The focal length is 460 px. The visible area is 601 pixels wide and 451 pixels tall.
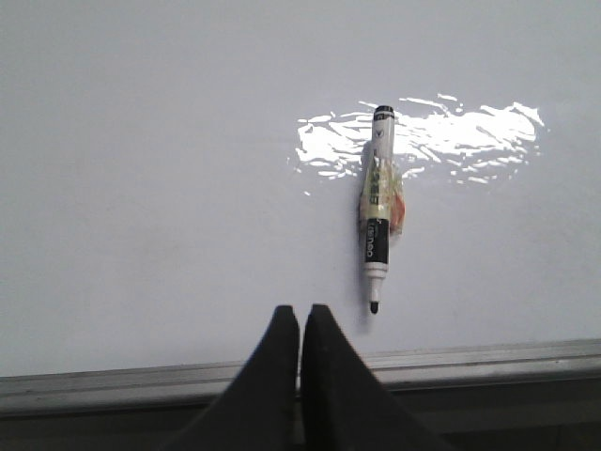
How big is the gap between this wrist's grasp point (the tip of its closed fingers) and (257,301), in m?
0.182

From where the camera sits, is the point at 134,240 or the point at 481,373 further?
the point at 134,240

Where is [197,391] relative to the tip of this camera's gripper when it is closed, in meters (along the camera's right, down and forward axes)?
(-0.059, 0.074, 0.154)

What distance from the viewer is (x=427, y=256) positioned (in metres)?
0.310

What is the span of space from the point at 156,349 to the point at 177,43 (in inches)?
8.89

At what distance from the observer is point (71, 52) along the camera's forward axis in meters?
0.351

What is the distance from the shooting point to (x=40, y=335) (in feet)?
0.921

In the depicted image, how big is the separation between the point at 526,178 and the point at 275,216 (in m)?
0.182

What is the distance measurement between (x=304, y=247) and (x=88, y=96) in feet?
0.631

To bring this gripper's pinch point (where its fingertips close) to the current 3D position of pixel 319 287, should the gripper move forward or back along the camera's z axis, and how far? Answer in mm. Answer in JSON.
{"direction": "forward", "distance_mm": 183}

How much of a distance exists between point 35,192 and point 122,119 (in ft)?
0.248

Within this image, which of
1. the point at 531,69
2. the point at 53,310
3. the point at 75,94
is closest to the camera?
the point at 53,310

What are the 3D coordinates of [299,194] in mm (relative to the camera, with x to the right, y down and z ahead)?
(-1, -9, 321)

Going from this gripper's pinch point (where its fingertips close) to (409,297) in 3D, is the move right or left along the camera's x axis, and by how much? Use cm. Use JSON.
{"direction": "right", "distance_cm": 7.1}

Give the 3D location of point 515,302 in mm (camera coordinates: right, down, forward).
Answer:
(139, 62, 303)

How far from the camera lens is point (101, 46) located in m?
0.354

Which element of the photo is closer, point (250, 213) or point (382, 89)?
point (250, 213)

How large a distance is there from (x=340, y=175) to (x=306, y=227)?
46mm

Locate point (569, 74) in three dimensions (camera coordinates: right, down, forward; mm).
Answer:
(210, -103, 365)

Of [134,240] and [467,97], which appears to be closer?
[134,240]

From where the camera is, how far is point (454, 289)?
0.995ft

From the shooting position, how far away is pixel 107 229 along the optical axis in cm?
30.6

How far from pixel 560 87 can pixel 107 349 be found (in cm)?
37.1

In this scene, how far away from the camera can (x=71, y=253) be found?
299mm

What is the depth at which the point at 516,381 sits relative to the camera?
28.3 cm

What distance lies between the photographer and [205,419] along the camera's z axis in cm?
6.8

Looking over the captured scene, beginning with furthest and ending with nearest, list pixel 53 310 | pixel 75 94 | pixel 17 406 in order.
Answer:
pixel 75 94, pixel 53 310, pixel 17 406
